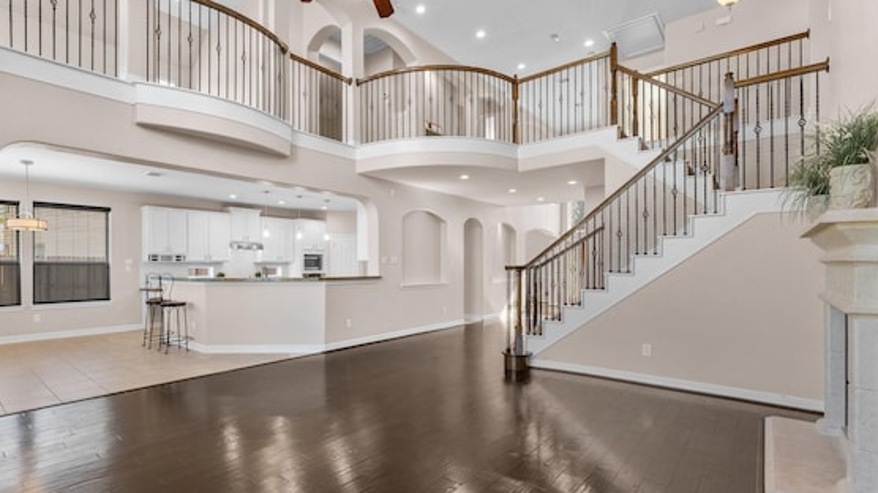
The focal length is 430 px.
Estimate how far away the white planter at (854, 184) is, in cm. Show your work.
Edge pixels: (851, 164), (851, 209)
Real span ≈ 23.6 cm
Span in the image = 209 - 164 = 45 px
Distance from the camera = focal length · real span / span in the image = 430 · 23.6 / 45 = 225.5 cm
